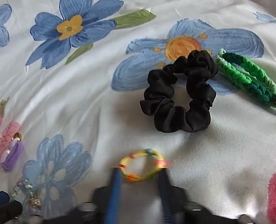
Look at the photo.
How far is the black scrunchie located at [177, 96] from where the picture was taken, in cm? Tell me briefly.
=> That's 14.7 cm.
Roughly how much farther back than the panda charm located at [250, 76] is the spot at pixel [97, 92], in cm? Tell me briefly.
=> The gap is 7.1 cm.
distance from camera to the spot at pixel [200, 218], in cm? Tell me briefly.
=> Depth: 6.6 cm.
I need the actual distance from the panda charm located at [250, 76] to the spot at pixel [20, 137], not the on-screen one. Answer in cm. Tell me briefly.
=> Roughly 29.8 cm.
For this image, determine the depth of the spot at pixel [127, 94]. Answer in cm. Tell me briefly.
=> 18.5 cm, roughly.
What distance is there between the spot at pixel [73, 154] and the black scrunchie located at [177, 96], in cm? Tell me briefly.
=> Just about 11.3 cm.
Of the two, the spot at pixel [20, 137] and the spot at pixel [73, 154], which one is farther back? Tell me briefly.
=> The spot at pixel [20, 137] lies farther out.
